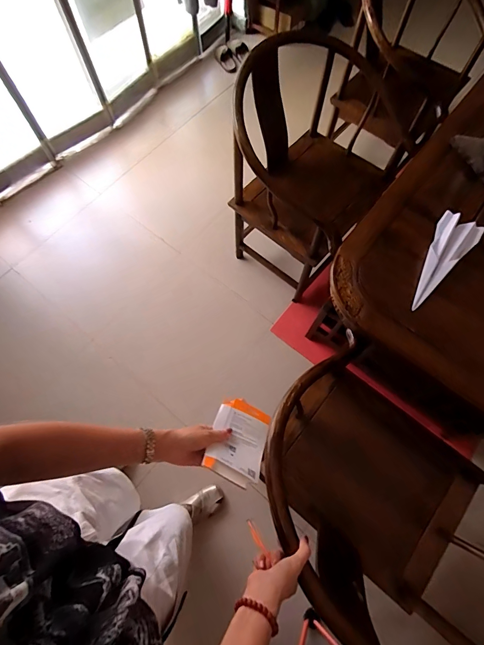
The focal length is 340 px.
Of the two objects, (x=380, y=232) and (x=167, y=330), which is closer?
(x=380, y=232)

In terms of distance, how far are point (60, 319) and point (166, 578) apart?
152.5cm

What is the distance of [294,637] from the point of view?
1.215 meters

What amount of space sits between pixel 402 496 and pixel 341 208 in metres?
1.023

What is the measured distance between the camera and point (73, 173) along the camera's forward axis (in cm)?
203.3

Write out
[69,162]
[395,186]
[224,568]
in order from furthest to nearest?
1. [69,162]
2. [224,568]
3. [395,186]

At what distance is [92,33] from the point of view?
1.807 m

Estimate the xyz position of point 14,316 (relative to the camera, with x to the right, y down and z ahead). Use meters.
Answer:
(-1.188, -0.031, 1.760)

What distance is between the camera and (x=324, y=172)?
4.664ft

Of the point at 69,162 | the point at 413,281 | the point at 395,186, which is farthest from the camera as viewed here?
the point at 69,162

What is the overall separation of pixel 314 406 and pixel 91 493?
66.9 centimetres

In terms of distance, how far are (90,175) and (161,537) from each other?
208.4 centimetres

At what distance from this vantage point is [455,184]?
40.38 inches

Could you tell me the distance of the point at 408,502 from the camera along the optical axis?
102.3cm

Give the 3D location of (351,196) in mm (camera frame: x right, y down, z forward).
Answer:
(442, -509, 1370)

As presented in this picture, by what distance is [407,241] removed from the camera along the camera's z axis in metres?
0.926

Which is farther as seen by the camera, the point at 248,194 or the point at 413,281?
the point at 248,194

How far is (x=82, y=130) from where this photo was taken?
192.6 centimetres

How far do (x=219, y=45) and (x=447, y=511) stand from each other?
2.678 m

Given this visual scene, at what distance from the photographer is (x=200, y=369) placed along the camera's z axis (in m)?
1.725

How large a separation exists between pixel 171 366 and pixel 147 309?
0.344 m

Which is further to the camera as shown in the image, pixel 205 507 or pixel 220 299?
pixel 220 299

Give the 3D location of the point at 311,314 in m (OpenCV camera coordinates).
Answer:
(0.328, -0.040, 1.620)
